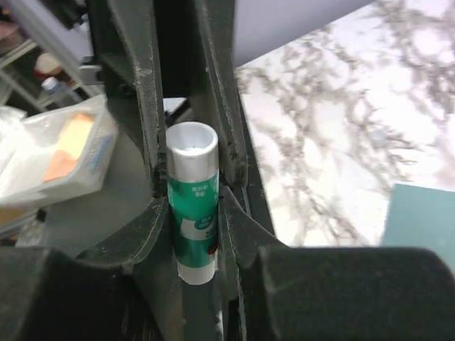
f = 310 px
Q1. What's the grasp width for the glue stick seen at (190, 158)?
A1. 1.7 cm

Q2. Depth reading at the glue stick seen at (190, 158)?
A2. 10.0 cm

